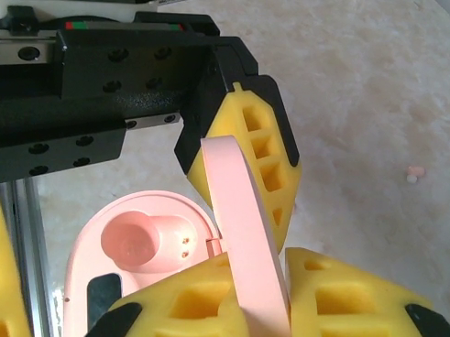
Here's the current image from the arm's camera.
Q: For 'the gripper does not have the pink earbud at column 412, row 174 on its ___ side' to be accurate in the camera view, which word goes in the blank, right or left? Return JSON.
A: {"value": "left"}
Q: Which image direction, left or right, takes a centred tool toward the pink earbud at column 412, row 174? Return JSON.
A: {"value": "right"}
